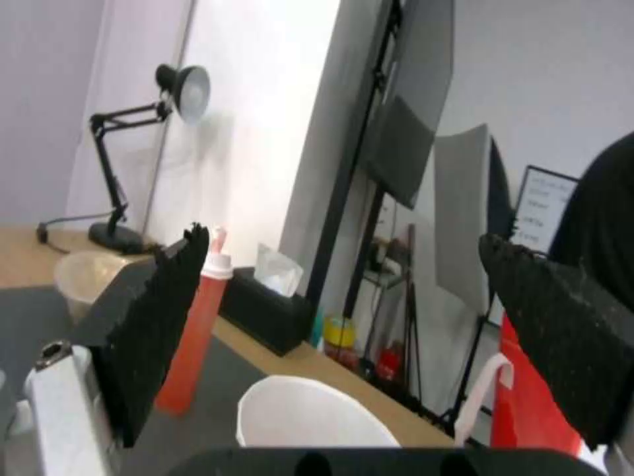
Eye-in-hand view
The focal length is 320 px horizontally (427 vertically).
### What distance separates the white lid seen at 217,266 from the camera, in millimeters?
456 mm

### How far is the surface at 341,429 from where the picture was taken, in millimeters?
476 mm

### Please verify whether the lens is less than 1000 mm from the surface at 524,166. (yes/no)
no

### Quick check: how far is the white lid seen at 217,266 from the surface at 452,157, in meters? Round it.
1.55 m

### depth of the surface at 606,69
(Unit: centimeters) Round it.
222 cm

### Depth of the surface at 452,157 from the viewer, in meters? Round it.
1.70 m

